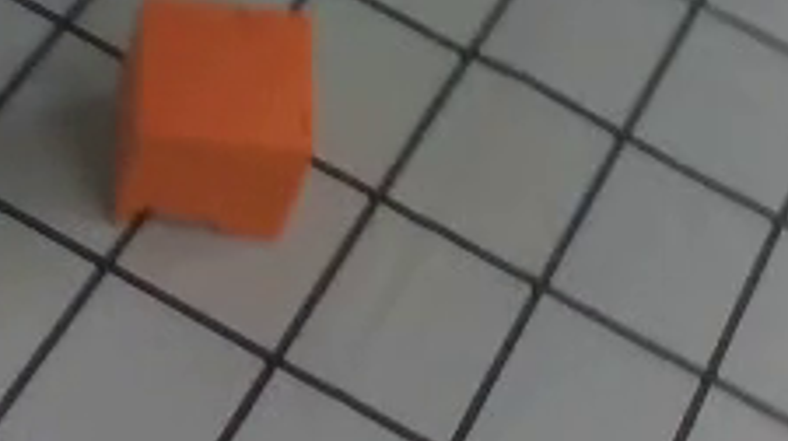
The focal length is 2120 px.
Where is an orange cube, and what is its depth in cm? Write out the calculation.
Position in the image: (215, 120)
Endpoints: (201, 225), (234, 4)
Size in pixels = √((234 − 201)² + (225 − 4)²) = 223 px
Real size ≈ 4.6 cm
Depth = focal length × real size / size in pixels = 2120 × 4.6 / 223 = 43.7 cm
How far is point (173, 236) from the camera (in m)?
0.44
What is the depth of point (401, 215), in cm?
45.7
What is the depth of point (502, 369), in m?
0.44
